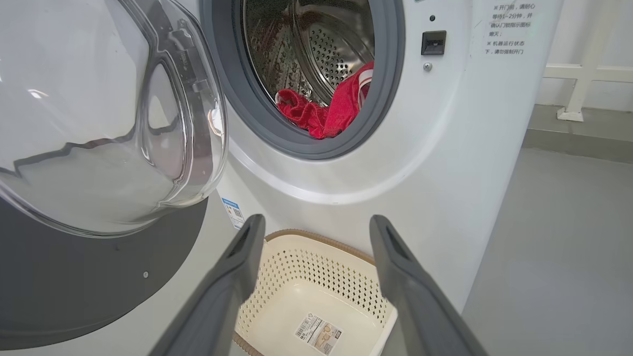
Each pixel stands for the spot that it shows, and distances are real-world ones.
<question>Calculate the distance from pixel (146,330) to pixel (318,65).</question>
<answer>760 millimetres</answer>
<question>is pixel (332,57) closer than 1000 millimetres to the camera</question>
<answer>Yes</answer>
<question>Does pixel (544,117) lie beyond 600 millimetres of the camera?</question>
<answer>Yes</answer>
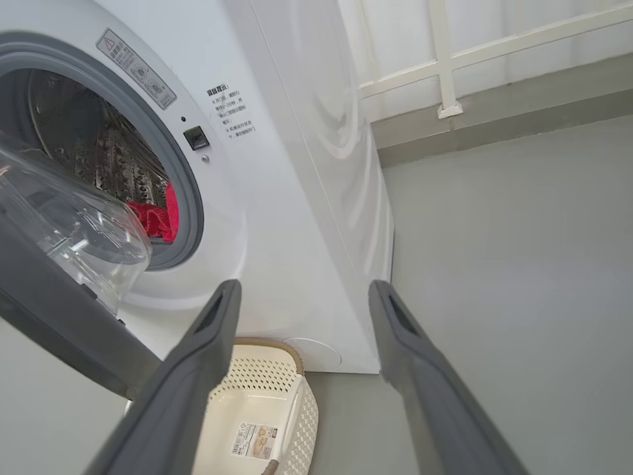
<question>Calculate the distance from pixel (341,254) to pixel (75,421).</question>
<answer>830 millimetres</answer>
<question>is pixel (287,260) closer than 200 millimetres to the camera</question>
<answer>No</answer>
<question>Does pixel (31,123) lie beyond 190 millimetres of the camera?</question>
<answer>Yes</answer>
